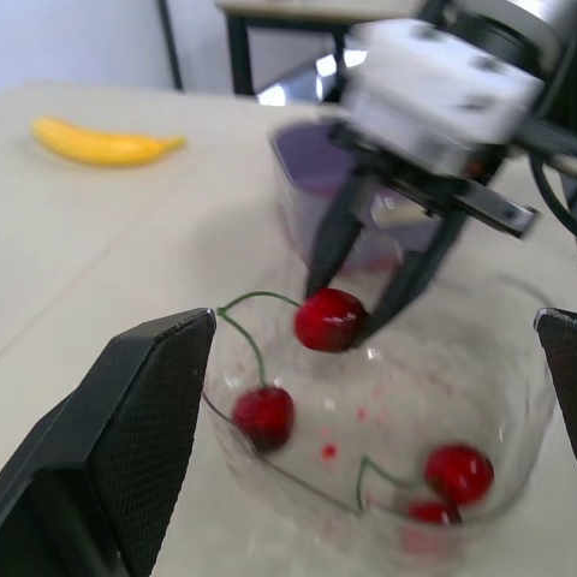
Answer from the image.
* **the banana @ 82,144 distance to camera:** 514 millimeters.
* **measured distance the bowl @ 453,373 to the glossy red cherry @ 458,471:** 85 millimeters.
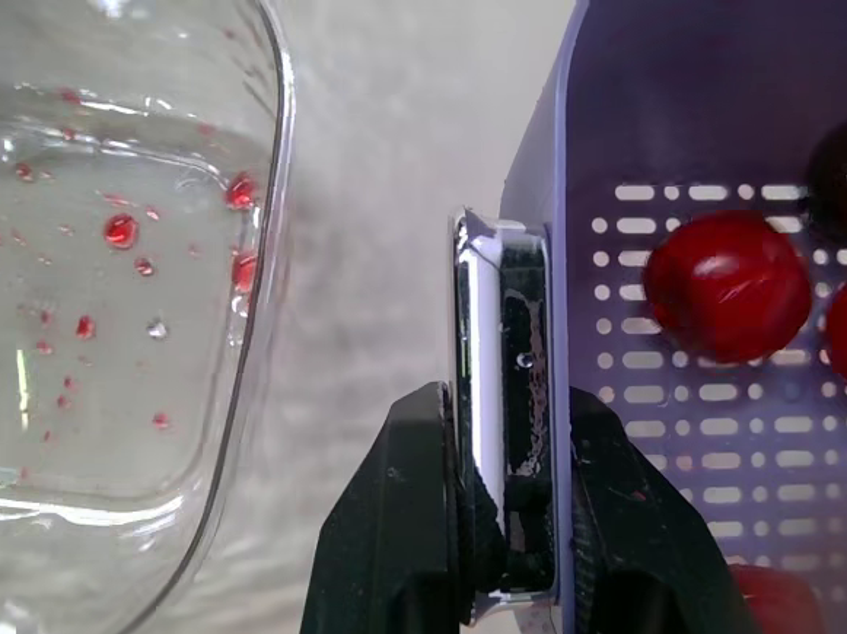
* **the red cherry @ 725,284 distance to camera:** 115 millimeters.
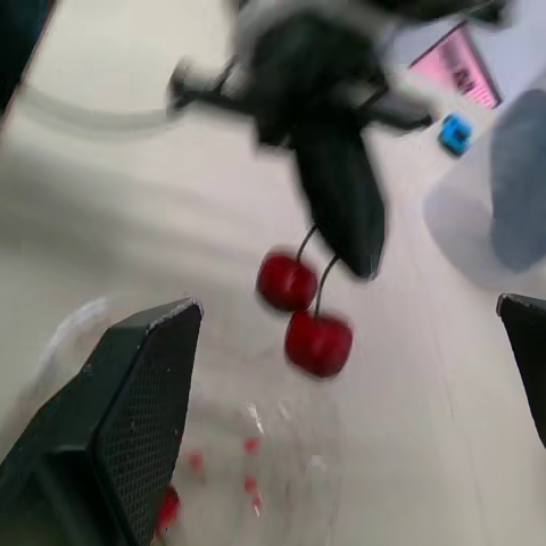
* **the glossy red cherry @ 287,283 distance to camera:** 189 millimeters.
